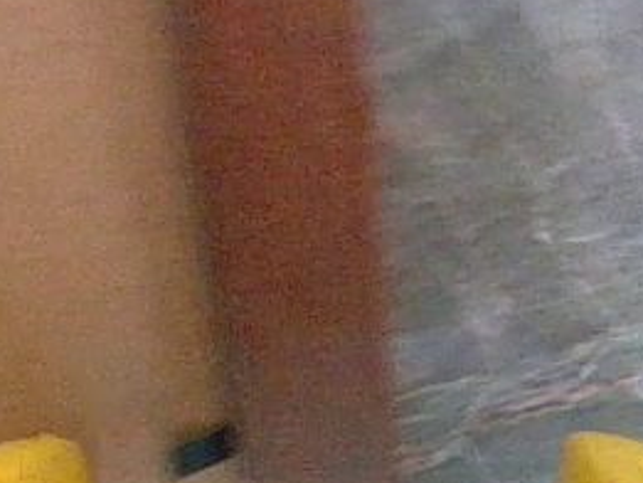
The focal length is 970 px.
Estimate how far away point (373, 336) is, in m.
0.102
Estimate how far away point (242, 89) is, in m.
0.092
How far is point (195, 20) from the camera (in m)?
0.089
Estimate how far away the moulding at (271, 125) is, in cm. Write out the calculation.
Physical size ≈ 1.7 cm
Edges: (193, 136), (371, 111)
Size in pixels = √((371 - 193)² + (136 - 111)²) = 180 px
Depth = focal length × physical size / size in pixels = 970 × 1.7 / 180 = 9.2 cm
